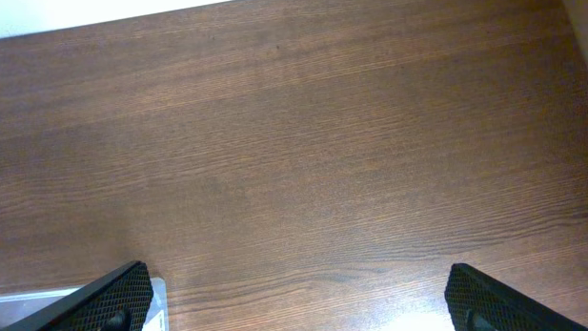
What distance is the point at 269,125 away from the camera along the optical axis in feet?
1.416

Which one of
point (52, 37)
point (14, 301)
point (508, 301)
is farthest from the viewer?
point (52, 37)

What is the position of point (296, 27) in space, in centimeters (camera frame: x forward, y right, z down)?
(46.0, 0.4, -20.6)

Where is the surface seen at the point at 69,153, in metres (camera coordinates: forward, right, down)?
(0.417, -0.305, -0.017)

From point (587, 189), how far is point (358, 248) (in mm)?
339

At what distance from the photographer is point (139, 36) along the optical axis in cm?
44.9

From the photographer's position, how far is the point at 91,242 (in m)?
0.397

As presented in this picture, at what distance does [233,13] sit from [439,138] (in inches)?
13.94

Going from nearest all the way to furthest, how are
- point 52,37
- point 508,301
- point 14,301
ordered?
point 508,301, point 14,301, point 52,37

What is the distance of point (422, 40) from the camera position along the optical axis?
1.520 ft

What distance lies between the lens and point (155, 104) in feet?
1.419

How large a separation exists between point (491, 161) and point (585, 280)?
0.195 m

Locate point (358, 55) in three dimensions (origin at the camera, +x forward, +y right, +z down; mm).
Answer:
(455, 96, -162)

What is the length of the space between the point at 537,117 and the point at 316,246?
1.232 feet

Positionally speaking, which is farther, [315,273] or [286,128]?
[286,128]

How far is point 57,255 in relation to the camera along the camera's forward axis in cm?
39.3

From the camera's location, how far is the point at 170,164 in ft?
1.371

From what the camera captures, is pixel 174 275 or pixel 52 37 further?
pixel 52 37

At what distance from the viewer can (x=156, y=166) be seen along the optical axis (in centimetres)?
41.7

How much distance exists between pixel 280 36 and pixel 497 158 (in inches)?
14.14

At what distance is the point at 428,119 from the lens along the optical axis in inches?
17.38

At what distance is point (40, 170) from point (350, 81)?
441 mm
